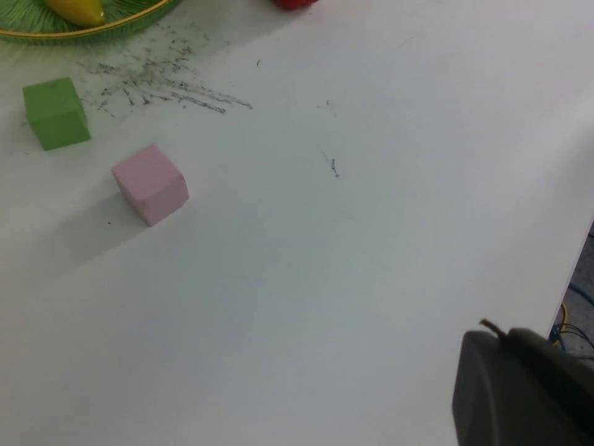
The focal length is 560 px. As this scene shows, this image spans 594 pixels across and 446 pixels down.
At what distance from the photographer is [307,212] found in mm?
405

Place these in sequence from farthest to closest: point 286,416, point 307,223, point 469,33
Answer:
point 469,33 → point 307,223 → point 286,416

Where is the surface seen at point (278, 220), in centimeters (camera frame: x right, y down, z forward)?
(-1.3, -0.2, 40.0)

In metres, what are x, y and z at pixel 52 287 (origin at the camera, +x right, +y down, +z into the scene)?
(-0.159, 0.042, 0.361)

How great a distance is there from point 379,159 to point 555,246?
140mm

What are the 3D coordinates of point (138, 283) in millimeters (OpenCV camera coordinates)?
(-105, 40, 367)

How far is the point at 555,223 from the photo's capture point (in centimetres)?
41.4

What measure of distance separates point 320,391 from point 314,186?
5.96 inches

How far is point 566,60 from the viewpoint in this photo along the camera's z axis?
50.5 cm

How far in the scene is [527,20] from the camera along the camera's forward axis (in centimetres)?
53.0

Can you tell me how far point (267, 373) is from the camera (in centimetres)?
34.3

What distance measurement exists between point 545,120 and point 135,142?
33.0 cm

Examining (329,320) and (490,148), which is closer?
(329,320)

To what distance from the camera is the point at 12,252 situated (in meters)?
0.37

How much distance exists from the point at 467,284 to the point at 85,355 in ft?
0.83

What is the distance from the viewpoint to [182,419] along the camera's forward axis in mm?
325

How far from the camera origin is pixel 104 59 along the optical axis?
18.51 inches

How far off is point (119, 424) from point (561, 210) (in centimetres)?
33.9

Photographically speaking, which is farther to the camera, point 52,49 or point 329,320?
point 52,49

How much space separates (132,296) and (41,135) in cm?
14.2

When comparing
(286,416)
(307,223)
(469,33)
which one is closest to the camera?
(286,416)

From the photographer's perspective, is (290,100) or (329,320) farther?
(290,100)

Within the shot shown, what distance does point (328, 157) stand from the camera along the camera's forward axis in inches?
17.07
